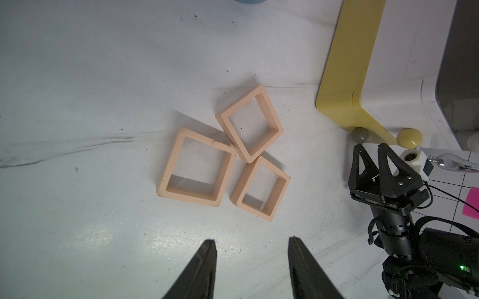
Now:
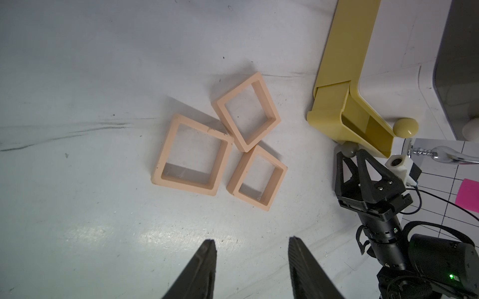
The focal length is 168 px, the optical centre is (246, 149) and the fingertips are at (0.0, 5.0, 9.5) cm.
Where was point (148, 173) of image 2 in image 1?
[154, 185]
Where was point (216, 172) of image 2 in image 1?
[220, 183]
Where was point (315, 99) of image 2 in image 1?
[318, 108]
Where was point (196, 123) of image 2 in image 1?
[200, 136]
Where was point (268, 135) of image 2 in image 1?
[271, 145]
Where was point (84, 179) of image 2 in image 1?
[92, 191]
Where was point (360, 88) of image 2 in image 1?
[363, 99]
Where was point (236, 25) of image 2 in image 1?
[239, 40]
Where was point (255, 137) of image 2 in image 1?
[258, 148]
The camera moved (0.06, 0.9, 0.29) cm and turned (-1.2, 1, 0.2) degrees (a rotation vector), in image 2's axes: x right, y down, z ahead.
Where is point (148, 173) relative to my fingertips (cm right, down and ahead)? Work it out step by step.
Same point in image 1: (154, 185)
Lens distortion: small
Without the rotation = (154, 185) rotated by (1.2, -1, -0.2) degrees = (151, 182)
Disparity in y = 182 − 173 = 9 px, too small to triangulate
Estimated depth ≈ 17.6 cm
Right of the camera ≈ -10.3 cm
Down from the camera ≈ 2.3 cm
Offset = (right, down, depth) − fingertips = (-10.3, 2.3, 17.6) − (0.0, 5.0, 9.5) = (-10.3, -2.7, 8.1) cm
If I closed now, would that point be between the fingertips? no
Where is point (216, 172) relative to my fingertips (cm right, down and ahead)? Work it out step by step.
Same point in image 1: (220, 183)
Lens distortion: small
Without the rotation = (220, 183) rotated by (1.2, -1, -0.2) degrees = (217, 180)
Disparity in y = 180 − 172 = 8 px, too small to triangulate
Estimated depth ≈ 20.2 cm
Right of the camera ≈ -3.6 cm
Down from the camera ≈ 2.5 cm
Offset = (right, down, depth) − fingertips = (-3.6, 2.5, 20.2) − (0.0, 5.0, 9.5) = (-3.6, -2.5, 10.7) cm
If I closed now, would that point be between the fingertips? no
